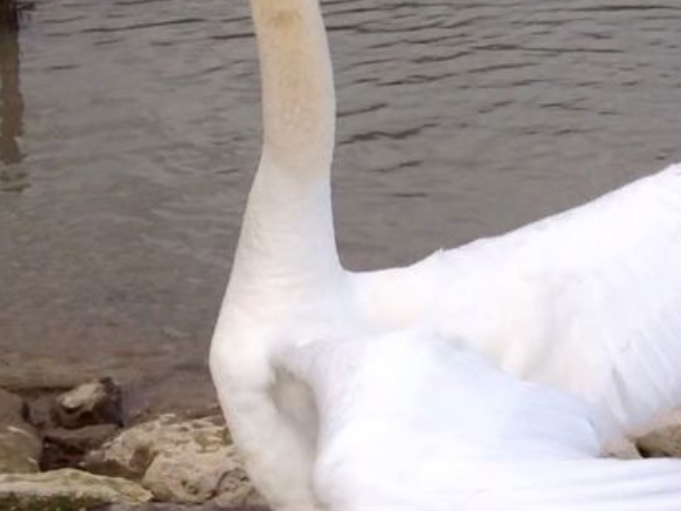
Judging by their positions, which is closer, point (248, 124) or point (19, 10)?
point (248, 124)

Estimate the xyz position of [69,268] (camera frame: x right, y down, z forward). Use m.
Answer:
(-1.51, 0.08, 10.58)

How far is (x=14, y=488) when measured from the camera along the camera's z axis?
646cm

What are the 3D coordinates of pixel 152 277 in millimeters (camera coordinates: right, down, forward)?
(-1022, 120, 10323)

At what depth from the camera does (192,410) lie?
8.59 metres

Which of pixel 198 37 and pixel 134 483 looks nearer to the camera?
pixel 134 483

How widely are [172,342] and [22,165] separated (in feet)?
10.5

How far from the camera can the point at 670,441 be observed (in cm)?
684

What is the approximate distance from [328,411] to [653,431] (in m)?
3.78

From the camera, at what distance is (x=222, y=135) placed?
12284 millimetres

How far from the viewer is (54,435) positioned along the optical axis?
815 cm

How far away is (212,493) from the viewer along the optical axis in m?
6.75

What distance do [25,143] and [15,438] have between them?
536 centimetres

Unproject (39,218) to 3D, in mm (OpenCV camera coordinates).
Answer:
(-1793, -216, 11362)

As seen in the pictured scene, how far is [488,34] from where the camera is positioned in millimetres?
13554

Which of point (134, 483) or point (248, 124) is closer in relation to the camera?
point (134, 483)

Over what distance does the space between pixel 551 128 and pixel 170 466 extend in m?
5.40

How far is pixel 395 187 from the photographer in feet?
36.7

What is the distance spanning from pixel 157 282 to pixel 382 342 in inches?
271

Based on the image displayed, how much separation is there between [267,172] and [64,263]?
6261mm

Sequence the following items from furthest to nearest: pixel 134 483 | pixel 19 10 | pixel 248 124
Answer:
pixel 19 10, pixel 248 124, pixel 134 483

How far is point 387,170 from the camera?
1143cm

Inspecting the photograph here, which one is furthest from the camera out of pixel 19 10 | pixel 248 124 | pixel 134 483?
pixel 19 10
